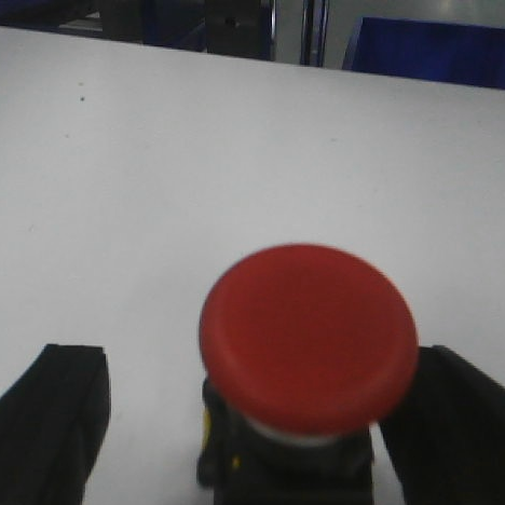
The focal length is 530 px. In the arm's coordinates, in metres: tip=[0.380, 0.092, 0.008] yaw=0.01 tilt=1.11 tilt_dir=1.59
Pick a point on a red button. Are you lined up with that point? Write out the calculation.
Red button: pixel (309, 338)
Going straight down, the gripper lands at: (248, 373)
Offset right in the image ≈ 0.009 m
Offset up in the image ≈ -0.015 m (measured in the arm's xy plane; from this camera angle, the point appears above the landing spot)
Image right, in the arm's axes = (cos(yaw), sin(yaw)) = (cos(0.01), sin(0.01)) = (1.000, 0.010)
Image up, in the arm's axes = (-sin(yaw), cos(yaw)) = (-0.010, 1.000)
Move = offset right × image right + offset up × image up = 0.009 × (1.000, 0.010) + (-0.015) × (-0.010, 1.000) = (0.009, -0.015) m
Target = tip + move = (0.380, 0.092) + (0.009, -0.015) = (0.389, 0.077) m
Length of the move = √(0.009² + (-0.015)²) = 0.017 m
Lined up (within 0.02 m)? 0.017 < 0.02, so yes
